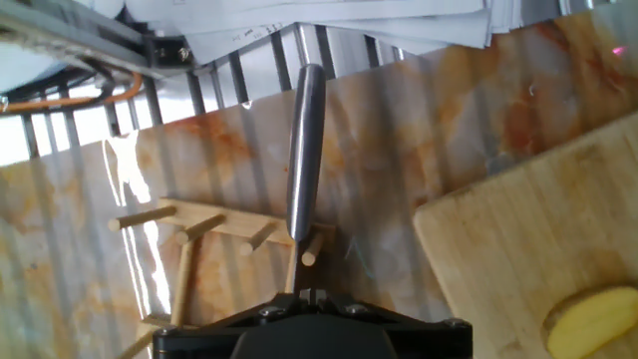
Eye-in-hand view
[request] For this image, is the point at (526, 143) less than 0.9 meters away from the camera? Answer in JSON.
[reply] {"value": true}
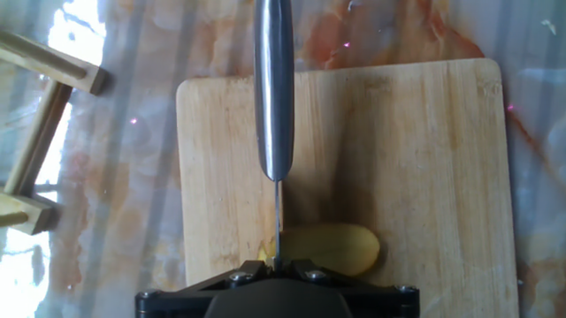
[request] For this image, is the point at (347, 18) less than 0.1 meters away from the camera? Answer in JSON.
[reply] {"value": false}
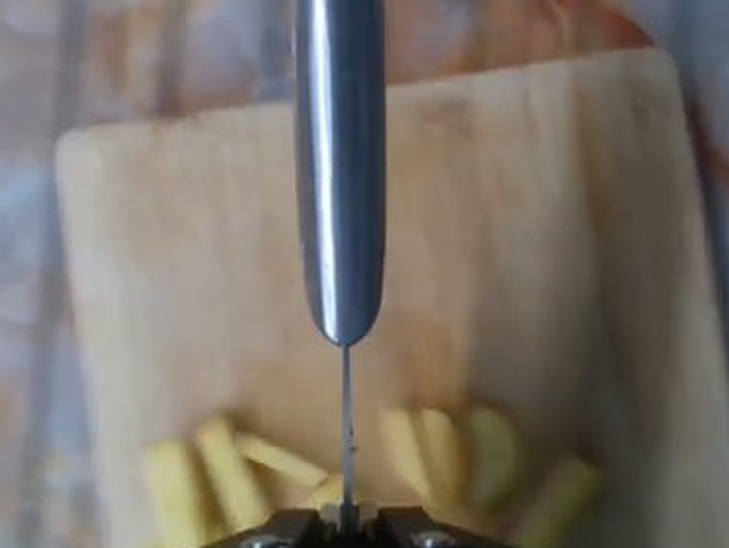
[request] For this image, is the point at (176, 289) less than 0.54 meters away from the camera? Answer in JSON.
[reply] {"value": true}
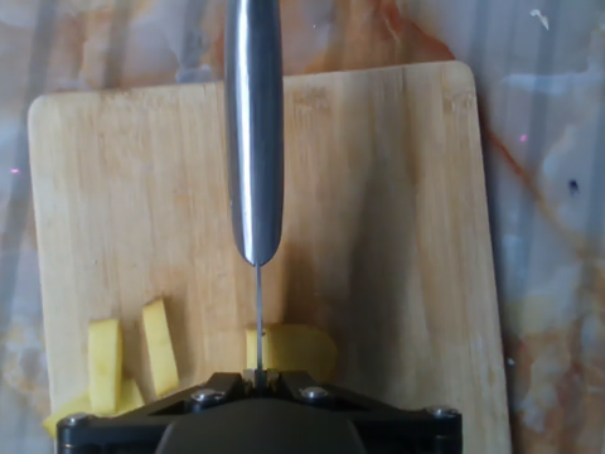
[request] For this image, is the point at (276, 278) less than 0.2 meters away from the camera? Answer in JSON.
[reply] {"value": false}
